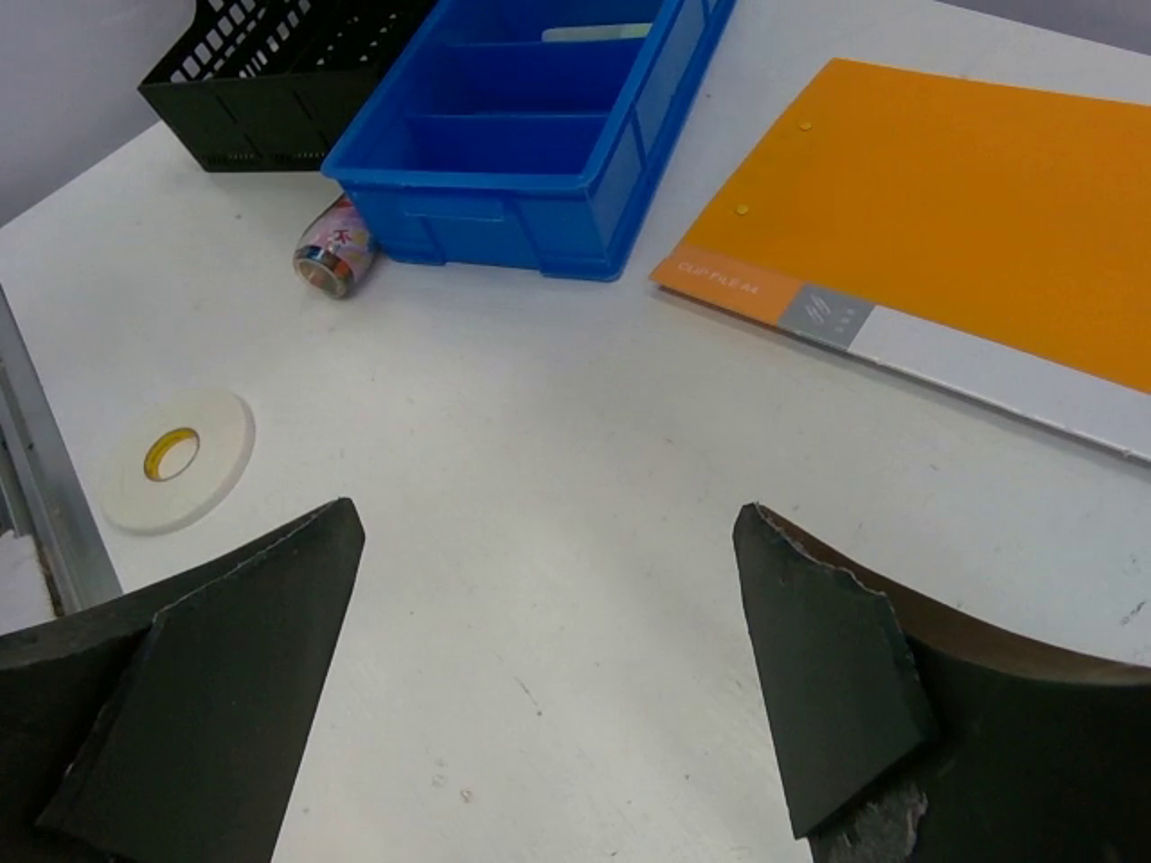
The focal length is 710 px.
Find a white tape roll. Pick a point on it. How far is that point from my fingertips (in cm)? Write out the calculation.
Where the fingertips would meet: pixel (546, 520), depth: about 14.9 cm
White tape roll: pixel (186, 453), depth: about 47.6 cm
Ahead = object depth - fingertip depth = 47.6 - 14.9 = 32.7 cm
Right of the fingertips: about -25.9 cm
Down from the fingertips: about -0.9 cm
Total distance = sqrt(ahead^2 + right^2 + down^2) = sqrt(32.7^2 + (-25.9)^2 + (-0.9)^2) = 41.7 cm
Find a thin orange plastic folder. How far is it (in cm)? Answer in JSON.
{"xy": [961, 207], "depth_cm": 40.8}
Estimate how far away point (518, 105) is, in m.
0.56
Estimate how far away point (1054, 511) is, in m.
0.32
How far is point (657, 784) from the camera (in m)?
0.30
